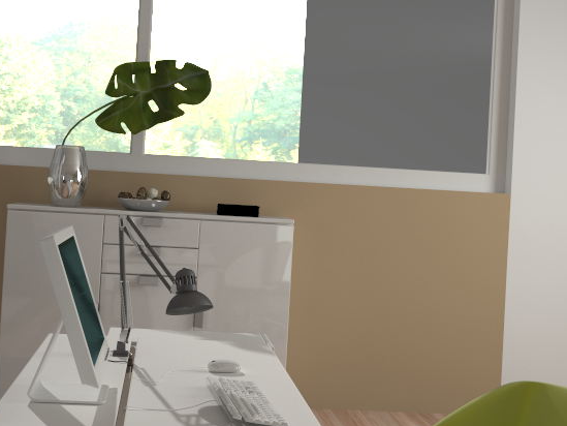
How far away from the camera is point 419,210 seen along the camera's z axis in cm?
538

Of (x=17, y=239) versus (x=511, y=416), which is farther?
(x=17, y=239)

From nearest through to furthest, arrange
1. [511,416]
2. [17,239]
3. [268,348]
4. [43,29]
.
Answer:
[511,416], [268,348], [17,239], [43,29]

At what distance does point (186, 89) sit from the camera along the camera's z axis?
529 cm

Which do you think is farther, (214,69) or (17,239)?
(214,69)

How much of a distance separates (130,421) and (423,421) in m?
3.33

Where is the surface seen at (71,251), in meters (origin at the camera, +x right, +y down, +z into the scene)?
(-0.57, 0.10, 2.44)

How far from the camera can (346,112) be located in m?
5.42

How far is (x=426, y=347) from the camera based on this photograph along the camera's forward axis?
5424 millimetres

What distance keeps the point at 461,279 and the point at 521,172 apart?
2.39 feet

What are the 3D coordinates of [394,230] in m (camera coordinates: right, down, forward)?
(0.64, 0.10, 5.37)

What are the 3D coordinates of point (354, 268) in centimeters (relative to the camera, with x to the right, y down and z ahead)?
(41, 32, 535)

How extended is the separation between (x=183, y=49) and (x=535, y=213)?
230 cm

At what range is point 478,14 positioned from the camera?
550 cm

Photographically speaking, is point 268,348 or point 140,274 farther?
point 140,274

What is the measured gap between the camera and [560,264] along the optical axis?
5.51 meters

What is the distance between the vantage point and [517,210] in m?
5.46

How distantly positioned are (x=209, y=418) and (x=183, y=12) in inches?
136

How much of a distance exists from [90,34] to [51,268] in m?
3.31

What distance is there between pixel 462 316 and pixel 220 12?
2.28 metres

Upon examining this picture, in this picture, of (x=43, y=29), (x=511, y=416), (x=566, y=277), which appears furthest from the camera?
(x=566, y=277)

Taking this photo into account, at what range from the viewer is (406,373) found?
5.41 m

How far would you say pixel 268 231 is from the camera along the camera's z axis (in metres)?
4.89
